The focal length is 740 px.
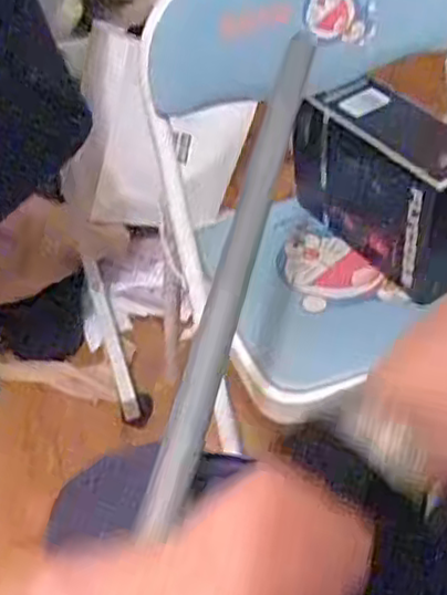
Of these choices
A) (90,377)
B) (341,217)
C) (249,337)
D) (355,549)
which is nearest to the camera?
(355,549)

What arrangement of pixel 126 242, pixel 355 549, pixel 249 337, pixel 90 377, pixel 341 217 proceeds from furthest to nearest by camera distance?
pixel 126 242 → pixel 90 377 → pixel 341 217 → pixel 249 337 → pixel 355 549

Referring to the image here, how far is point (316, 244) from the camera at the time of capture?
761 mm

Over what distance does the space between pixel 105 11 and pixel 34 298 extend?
434mm

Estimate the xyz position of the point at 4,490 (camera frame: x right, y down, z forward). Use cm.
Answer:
(-26.5, 23.4, 87.9)

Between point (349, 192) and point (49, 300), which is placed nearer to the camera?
point (349, 192)

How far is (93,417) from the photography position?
93.6 cm

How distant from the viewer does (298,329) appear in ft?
2.249

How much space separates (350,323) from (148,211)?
1.576 ft

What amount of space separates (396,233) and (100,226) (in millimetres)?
532

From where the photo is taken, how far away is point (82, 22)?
1.120 m

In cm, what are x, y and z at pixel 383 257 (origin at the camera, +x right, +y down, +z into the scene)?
(15.1, -3.8, 71.3)

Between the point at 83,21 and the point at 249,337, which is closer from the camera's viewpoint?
the point at 249,337

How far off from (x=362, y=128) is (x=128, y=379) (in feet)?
1.341

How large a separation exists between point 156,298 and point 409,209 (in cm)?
50.7

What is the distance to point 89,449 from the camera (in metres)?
0.908

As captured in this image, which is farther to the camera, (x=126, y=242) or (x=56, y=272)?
(x=126, y=242)

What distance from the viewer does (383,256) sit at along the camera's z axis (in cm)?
71.3

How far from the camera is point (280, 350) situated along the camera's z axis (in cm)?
67.4

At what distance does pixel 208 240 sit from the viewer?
0.813m

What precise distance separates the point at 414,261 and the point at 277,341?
0.141 meters

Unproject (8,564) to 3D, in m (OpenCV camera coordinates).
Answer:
(-0.242, 0.300, 0.811)

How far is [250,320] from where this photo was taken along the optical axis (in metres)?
0.680
